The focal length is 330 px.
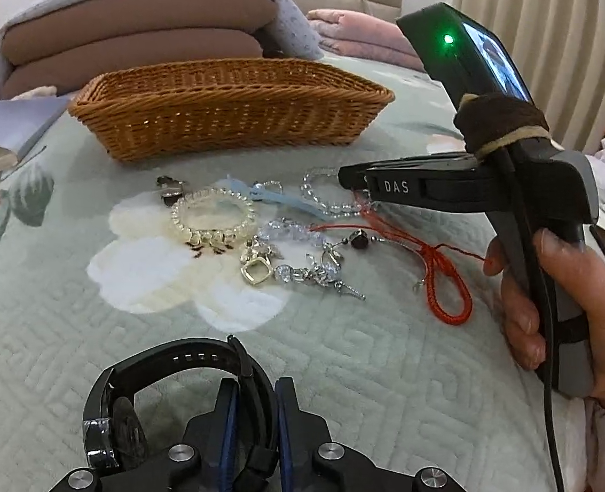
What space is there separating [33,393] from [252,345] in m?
0.104

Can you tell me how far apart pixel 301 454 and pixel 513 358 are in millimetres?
146

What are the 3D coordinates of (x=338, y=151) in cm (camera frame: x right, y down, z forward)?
(3.6, -9.2, 31.0)

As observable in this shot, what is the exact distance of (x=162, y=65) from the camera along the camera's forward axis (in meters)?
0.327

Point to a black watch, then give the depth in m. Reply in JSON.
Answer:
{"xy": [159, 365], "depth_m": 0.106}

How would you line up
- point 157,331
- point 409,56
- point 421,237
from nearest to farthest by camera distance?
1. point 157,331
2. point 421,237
3. point 409,56

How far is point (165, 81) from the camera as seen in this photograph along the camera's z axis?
1.104 feet

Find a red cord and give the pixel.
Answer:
(442, 280)

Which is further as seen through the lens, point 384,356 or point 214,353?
point 384,356

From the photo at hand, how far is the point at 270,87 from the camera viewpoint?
238mm

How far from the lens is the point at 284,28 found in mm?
712

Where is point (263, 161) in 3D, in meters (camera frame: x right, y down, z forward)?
(-0.031, -0.071, 0.269)

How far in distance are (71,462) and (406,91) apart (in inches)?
33.53

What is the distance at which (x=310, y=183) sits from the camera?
0.250 metres

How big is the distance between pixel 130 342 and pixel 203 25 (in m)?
0.747

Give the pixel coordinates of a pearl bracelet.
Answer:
[213,216]

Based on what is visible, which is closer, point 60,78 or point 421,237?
point 421,237

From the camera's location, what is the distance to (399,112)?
491 millimetres

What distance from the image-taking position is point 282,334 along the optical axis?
14.3 cm

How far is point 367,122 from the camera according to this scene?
1.010 ft
